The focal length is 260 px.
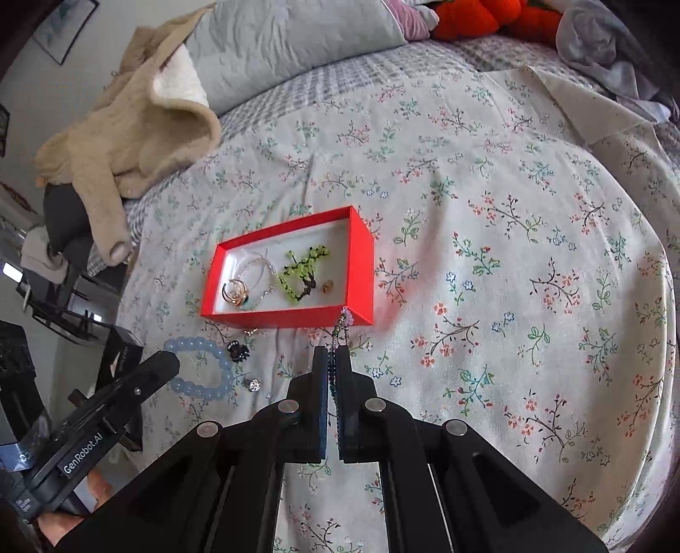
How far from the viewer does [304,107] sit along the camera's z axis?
1.333 feet

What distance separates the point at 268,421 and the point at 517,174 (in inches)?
12.47

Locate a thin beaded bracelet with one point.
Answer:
(342, 327)

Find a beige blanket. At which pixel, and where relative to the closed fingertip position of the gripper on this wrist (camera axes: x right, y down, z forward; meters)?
(140, 119), offset (-0.727, -0.674, 0.501)

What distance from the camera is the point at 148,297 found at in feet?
1.403

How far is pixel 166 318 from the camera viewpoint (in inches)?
14.72

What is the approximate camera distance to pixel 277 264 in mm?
267

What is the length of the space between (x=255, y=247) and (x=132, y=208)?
0.830m

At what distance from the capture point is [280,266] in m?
0.263

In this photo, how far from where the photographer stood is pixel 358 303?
204 millimetres

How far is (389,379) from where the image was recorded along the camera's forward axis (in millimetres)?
208

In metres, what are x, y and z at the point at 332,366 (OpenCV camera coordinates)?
(0.000, 0.034, 0.110)

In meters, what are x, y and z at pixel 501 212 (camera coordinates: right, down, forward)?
(0.171, -0.075, 0.216)

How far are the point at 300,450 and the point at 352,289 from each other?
14.0 cm

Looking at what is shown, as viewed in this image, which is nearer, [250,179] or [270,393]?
[270,393]

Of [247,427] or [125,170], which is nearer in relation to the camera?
[247,427]

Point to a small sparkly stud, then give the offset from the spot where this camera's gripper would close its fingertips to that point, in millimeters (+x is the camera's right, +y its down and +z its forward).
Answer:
[254, 385], offset (-86, 70, 134)

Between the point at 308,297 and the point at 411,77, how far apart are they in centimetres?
41.3

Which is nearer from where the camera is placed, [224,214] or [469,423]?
[469,423]

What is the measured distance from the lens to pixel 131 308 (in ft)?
1.511
